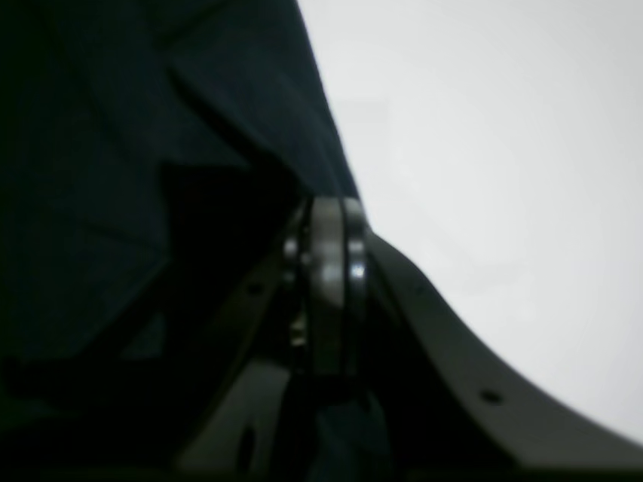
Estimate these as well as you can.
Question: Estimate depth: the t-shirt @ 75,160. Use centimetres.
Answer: 14.1 cm

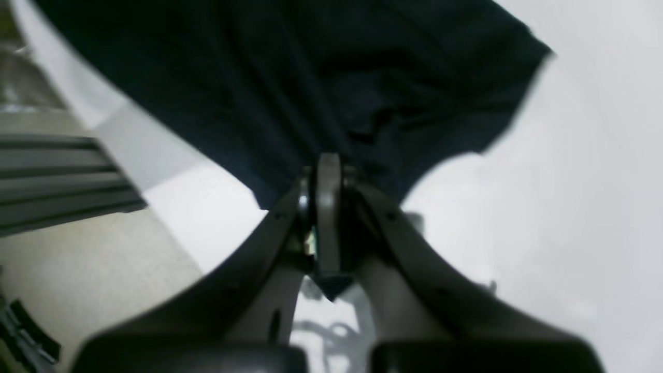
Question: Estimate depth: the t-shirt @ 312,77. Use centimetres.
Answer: 23.2 cm

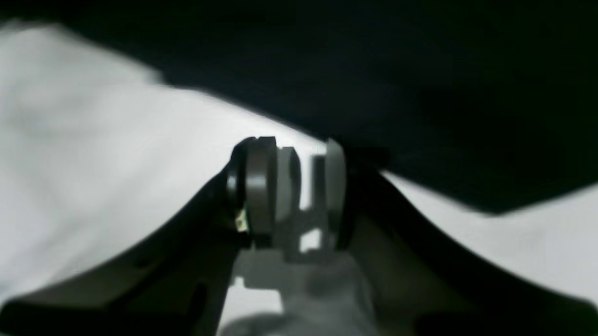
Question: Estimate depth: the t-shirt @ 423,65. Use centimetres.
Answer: 14.5 cm

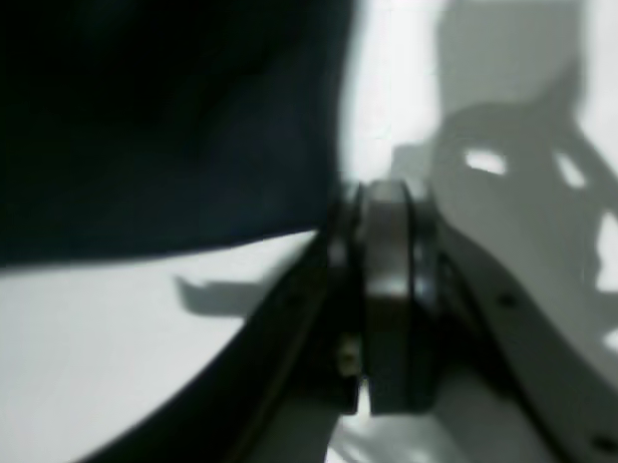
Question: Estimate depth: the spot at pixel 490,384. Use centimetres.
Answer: 7.0 cm

